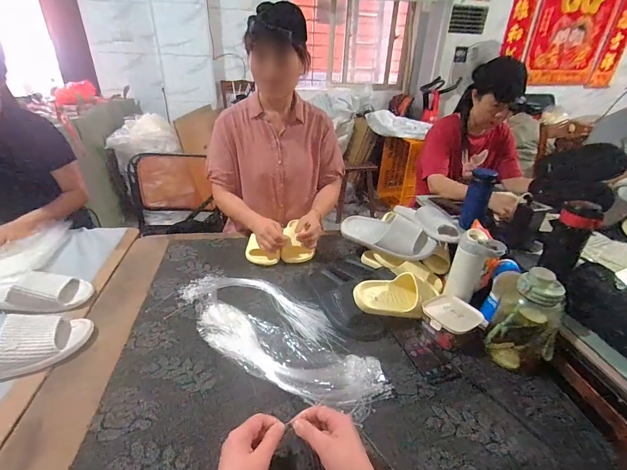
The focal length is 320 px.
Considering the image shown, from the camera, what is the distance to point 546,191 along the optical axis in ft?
3.663

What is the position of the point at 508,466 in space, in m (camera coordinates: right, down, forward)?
(0.309, 0.367, 0.508)

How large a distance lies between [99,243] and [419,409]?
1.034 meters

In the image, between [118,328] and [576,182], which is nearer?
[118,328]

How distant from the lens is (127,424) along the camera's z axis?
52.5 centimetres

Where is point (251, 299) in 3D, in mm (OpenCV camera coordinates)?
(-156, 162, 813)

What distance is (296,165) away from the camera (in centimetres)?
111.7

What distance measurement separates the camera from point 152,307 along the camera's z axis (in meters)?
0.765

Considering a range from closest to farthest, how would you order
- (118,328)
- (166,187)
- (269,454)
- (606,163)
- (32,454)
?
(269,454)
(32,454)
(118,328)
(606,163)
(166,187)

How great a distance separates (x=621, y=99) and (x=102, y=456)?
2.555 meters

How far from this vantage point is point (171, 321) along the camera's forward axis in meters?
0.732

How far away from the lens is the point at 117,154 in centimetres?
234.5

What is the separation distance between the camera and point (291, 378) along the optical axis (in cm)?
61.4

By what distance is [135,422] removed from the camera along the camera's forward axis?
1.736 feet

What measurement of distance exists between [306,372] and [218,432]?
0.182 metres

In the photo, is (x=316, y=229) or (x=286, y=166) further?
(x=286, y=166)

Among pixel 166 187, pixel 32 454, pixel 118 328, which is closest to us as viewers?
pixel 32 454

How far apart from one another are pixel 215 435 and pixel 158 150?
225.3cm

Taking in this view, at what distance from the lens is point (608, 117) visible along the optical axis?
1.867m

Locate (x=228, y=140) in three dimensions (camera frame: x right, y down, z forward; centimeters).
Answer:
(-27.8, -30.8, 104.7)

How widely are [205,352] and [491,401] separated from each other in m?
0.565

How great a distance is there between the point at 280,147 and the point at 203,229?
63.3 centimetres

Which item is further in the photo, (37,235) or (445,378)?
(37,235)
